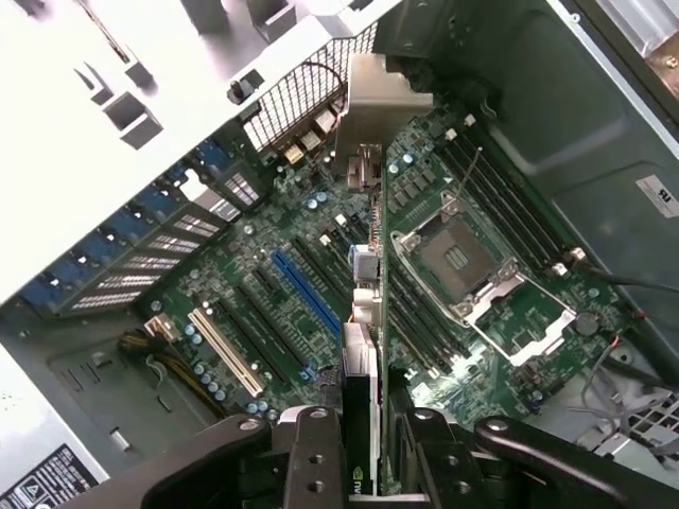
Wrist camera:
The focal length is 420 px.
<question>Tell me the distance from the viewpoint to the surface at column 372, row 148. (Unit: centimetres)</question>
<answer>13.9 centimetres.</answer>
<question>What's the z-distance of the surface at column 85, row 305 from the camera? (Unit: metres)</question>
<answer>0.271 metres.</answer>
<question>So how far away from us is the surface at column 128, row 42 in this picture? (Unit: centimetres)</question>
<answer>37.2 centimetres.</answer>
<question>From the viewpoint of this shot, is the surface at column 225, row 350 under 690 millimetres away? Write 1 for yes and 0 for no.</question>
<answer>1</answer>
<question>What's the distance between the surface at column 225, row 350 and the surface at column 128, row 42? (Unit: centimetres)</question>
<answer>28.8 centimetres.</answer>
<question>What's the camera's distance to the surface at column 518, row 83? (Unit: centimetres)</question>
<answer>29.4 centimetres.</answer>
